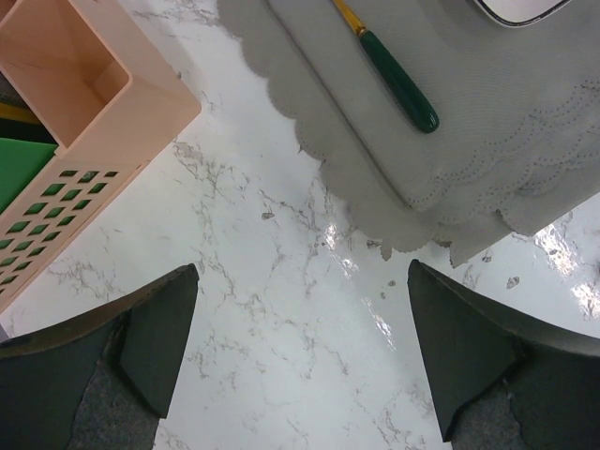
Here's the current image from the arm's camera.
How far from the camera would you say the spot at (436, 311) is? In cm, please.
Approx. 11.7 centimetres
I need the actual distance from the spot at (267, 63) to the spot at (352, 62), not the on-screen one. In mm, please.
Approx. 64 millimetres
